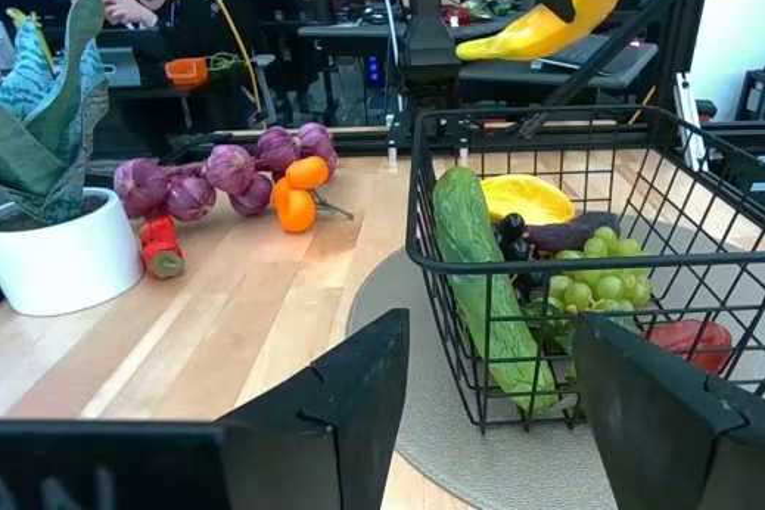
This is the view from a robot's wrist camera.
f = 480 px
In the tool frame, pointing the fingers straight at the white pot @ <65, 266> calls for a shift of 313mm left and 83mm down.
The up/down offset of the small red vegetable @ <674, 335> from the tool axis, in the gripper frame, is 87mm down.
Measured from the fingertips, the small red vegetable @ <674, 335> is 211mm away.
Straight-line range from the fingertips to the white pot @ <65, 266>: 406mm.
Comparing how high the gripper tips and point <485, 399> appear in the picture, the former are higher.
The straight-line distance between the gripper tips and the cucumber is 191mm.
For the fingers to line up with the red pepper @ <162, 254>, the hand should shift 264mm left.
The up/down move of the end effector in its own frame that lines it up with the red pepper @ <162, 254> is 91mm down.
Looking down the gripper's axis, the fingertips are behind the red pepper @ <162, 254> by 292mm.
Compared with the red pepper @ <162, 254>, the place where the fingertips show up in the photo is lower.
